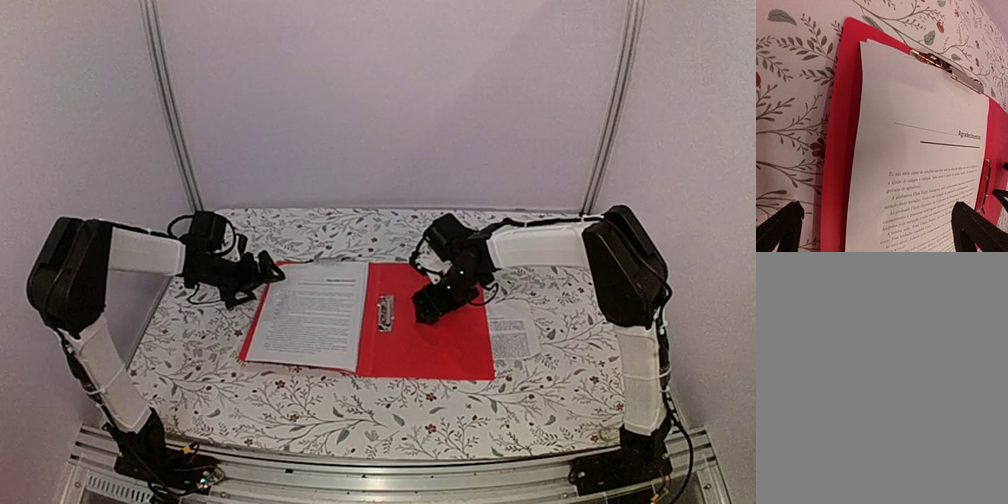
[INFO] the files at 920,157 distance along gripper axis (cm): 7
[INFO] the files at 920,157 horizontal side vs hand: right
